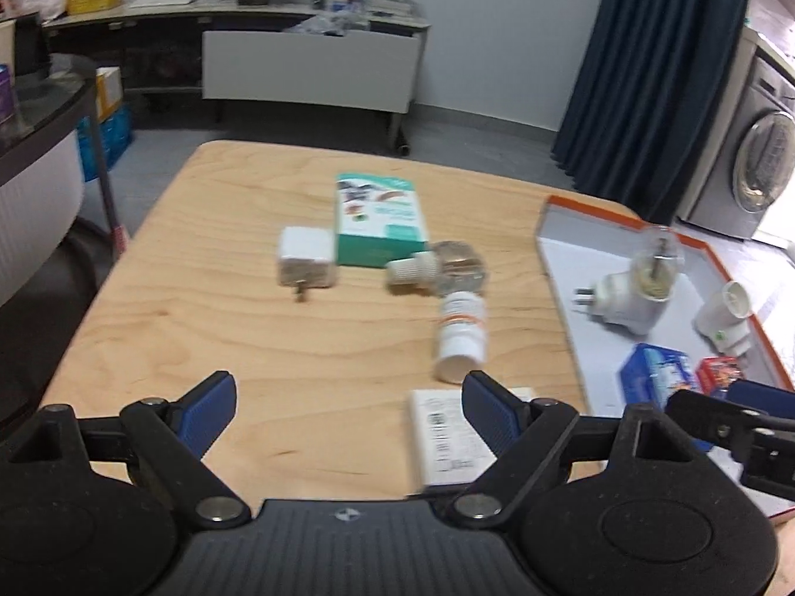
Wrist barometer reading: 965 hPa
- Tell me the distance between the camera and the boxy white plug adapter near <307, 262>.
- The camera is 12 in from the boxy white plug adapter near <307, 262>.
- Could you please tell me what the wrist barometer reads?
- The wrist barometer reads 965 hPa.
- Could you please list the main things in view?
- In view are a wooden table with a green and white box, a white plug adapter, a light bulb, a white bottle and a flat white box, plus a white tray of small items, a dark curtain and a front-loading machine, with black gripper fingers in front.
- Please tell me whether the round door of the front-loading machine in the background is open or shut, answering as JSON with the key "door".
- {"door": "shut"}
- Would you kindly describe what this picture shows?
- A black gripper with blue pads reaches over a pale wooden tabletop where several small household items are laid out beside a white tray with an orange rim.
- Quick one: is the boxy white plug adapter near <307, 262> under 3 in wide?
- yes
